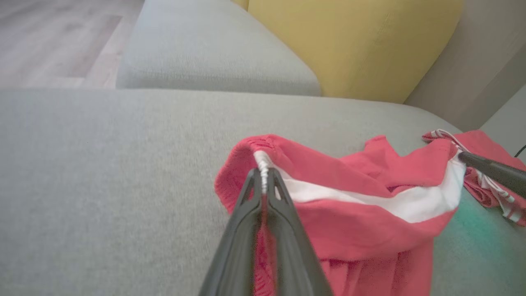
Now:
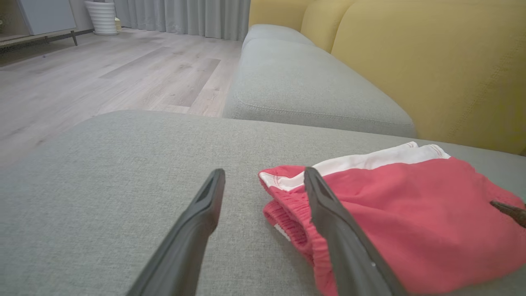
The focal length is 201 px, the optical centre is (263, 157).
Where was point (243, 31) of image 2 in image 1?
out of view
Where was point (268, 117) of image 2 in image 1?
[169, 83]
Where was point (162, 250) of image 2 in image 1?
on the gripper
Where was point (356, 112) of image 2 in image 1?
[264, 73]
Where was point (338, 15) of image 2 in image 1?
out of view
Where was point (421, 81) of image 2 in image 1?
[324, 40]
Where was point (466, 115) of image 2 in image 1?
[358, 71]
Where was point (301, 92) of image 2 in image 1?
[205, 53]
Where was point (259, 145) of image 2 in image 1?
[139, 118]
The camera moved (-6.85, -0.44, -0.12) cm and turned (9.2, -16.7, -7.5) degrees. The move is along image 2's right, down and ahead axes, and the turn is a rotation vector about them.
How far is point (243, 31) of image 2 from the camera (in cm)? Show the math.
Match in image 1: out of view, so can't triangulate
Depth ≈ 321.3 cm
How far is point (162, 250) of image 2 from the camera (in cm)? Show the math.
Match in image 1: it moves with the camera, so can't triangulate
Depth ≈ 6.1 cm
